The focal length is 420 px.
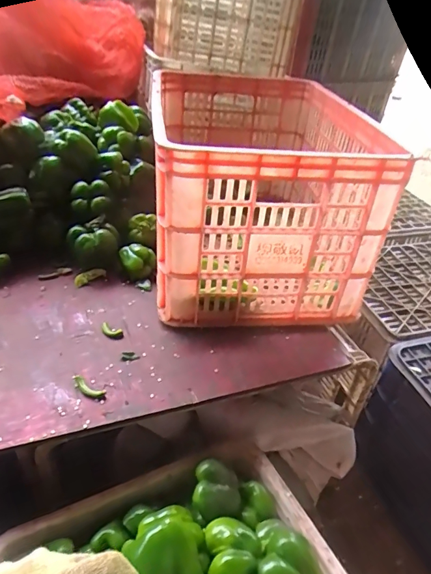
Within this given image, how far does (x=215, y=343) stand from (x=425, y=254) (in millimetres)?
766

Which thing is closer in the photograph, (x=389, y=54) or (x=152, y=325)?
(x=152, y=325)

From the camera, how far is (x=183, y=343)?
2.135 feet

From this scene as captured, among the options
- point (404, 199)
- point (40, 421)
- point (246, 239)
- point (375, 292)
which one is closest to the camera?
point (40, 421)

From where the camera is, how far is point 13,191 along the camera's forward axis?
0.77 meters

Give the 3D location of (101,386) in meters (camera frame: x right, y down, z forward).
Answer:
(-0.154, 0.134, 0.567)

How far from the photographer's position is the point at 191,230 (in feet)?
1.89

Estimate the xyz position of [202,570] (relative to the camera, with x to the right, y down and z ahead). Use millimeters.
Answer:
(-15, 312, 464)

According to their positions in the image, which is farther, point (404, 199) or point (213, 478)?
point (404, 199)

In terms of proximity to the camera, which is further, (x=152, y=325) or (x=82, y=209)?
(x=82, y=209)

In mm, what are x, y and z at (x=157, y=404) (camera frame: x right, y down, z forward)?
(-76, 154, 554)

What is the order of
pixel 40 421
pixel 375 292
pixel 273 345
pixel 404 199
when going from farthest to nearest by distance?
pixel 404 199 → pixel 375 292 → pixel 273 345 → pixel 40 421

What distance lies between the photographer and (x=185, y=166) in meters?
0.52

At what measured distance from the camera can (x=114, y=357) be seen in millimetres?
618

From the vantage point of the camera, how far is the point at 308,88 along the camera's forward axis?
0.86 meters

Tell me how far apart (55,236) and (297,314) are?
0.45 meters

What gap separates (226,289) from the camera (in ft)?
2.15

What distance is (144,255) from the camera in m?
0.78

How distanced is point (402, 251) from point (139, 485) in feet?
3.00

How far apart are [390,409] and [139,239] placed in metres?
0.60

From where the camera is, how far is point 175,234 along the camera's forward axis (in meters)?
0.58

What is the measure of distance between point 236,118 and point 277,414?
0.68 metres

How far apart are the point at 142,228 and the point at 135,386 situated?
0.34 m
